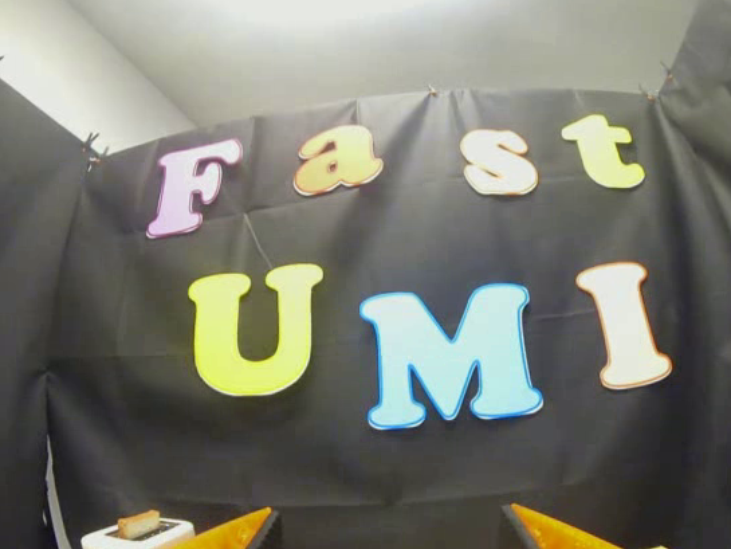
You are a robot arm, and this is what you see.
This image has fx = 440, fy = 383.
depth to the spot at (700, 165): 82.7 centimeters
measured distance the spot at (470, 337) to the spot at (617, 136): 76.9 centimeters
the spot at (350, 55) z distance from camera: 270.3 centimeters
extra camera distance the spot at (361, 35) compared to the spot at (307, 145): 135.5 centimeters
